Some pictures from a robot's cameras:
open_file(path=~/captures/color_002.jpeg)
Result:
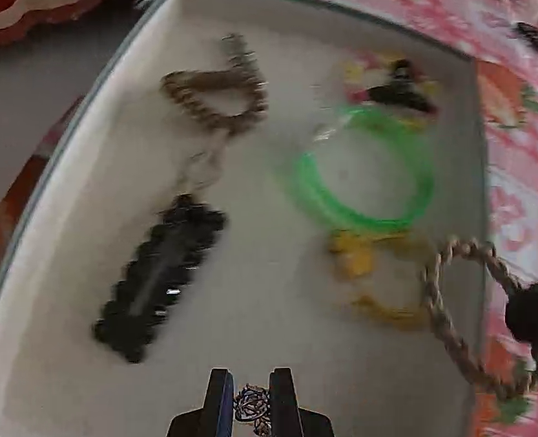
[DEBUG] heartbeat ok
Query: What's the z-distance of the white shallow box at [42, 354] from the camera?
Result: Approximately 15.8 cm.
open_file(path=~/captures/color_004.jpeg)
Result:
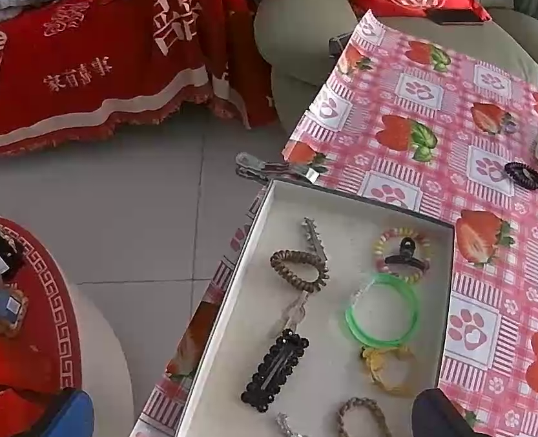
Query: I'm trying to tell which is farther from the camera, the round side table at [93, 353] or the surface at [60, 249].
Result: The surface at [60, 249], by depth.
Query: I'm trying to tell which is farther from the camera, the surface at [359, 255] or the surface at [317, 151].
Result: the surface at [317, 151]
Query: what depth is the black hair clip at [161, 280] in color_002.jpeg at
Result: 17.1 cm or so.
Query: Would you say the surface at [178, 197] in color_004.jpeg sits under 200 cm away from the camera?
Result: Yes
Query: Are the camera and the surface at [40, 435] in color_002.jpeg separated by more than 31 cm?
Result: No
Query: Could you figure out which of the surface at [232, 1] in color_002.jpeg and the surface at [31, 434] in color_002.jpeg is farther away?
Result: I'd go with the surface at [232, 1] in color_002.jpeg.
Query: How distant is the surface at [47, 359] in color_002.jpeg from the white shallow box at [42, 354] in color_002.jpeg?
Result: About 0.4 cm.
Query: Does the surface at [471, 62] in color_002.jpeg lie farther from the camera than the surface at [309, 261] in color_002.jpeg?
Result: Yes
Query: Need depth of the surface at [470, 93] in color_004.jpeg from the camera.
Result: Maybe 59.8 cm.
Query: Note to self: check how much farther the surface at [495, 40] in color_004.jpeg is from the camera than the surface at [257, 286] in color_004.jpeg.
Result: By about 47.4 cm.
